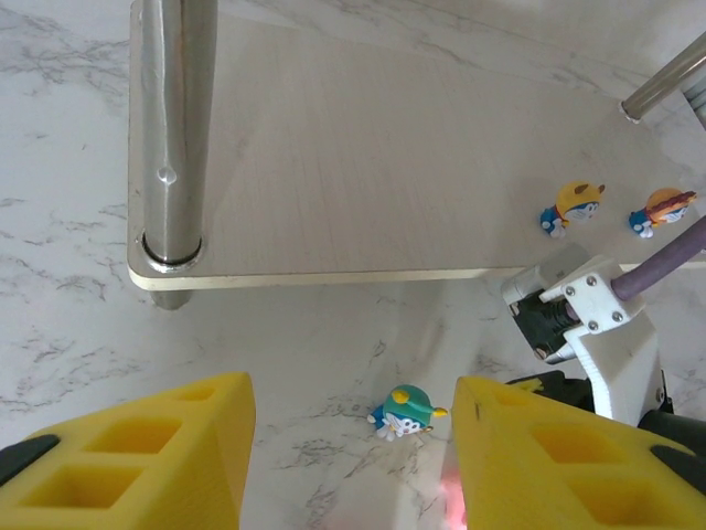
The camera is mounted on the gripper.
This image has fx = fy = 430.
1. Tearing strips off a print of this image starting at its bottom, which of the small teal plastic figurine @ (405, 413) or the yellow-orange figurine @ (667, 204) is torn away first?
the small teal plastic figurine
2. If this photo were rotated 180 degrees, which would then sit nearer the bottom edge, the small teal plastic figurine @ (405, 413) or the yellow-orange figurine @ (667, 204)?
the yellow-orange figurine
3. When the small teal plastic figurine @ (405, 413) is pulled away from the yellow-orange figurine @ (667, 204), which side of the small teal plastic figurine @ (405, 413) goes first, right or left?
left
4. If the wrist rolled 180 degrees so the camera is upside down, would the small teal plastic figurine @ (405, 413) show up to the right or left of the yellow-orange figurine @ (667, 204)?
right
